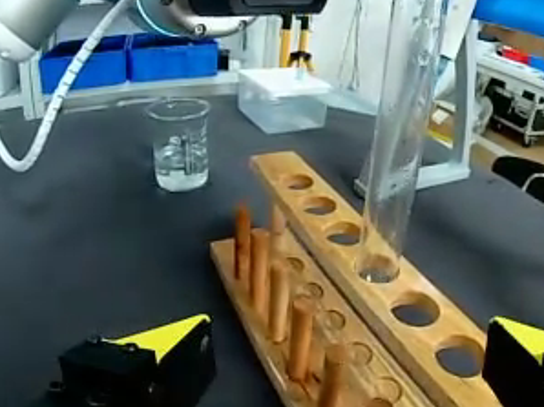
Measure how far the spot at <240, 41> and the spot at <429, 148> are from each other. In centimeters, please. Round it. Tell me briefly.
Roughly 194 cm.
What's the range from the camera to the spot at <400, 24>, in centimeters? Round it. Answer in a sentence.
The depth is 11 cm.
Can you tell me which is farther away, the spot at <435, 274> or the spot at <168, 13>? Answer in a sentence.
It would be the spot at <435, 274>.
Range to the spot at <429, 148>, in centimeters? Round it. Tell me briefly.
52 cm, roughly.
